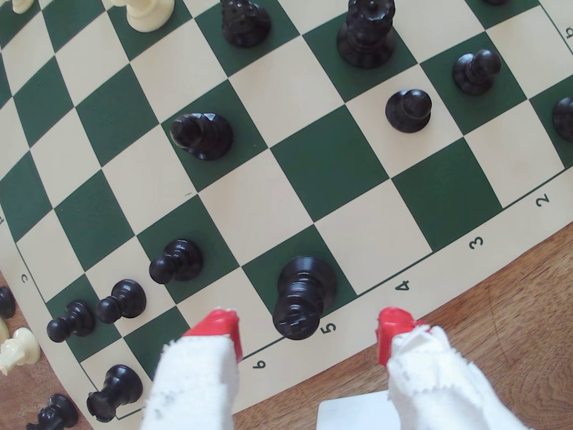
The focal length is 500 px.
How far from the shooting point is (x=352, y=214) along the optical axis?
0.200 m

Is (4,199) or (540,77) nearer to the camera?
(540,77)

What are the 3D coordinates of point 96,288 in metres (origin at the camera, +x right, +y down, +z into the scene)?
(-0.094, 0.035, 0.220)

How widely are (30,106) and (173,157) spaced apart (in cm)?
9.5

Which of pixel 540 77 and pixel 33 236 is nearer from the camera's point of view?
pixel 540 77

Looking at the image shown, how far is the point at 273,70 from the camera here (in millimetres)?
199

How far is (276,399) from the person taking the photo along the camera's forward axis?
21.5cm

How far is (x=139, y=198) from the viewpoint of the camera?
0.212 m

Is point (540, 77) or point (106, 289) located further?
point (106, 289)

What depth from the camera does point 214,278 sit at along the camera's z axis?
0.211 m

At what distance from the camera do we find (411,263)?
0.199 meters

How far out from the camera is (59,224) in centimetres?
21.9

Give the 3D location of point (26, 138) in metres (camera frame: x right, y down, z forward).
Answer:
(-0.140, -0.041, 0.218)

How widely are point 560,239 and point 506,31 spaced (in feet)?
0.318

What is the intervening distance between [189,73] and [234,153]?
4.2 cm

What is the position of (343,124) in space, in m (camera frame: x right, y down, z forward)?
(0.023, -0.037, 0.197)

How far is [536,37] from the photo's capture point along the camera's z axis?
0.181 meters

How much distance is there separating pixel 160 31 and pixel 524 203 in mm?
180

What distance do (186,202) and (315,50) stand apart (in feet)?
0.278

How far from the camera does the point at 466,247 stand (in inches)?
7.70

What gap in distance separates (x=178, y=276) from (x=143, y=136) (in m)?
0.064
